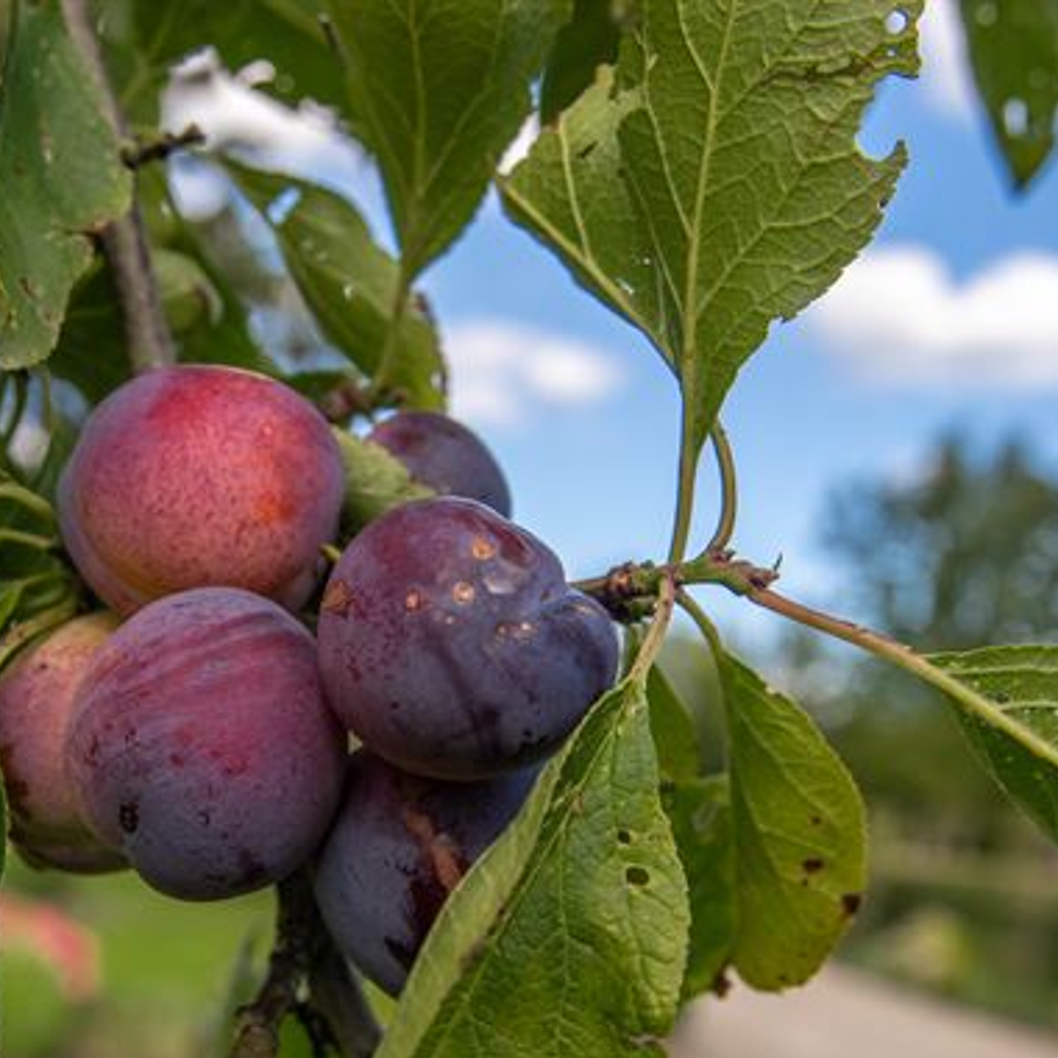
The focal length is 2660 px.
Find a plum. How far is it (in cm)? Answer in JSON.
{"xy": [207, 744], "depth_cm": 37.2}
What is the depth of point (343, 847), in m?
0.382
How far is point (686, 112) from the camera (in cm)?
36.9
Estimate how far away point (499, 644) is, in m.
0.362
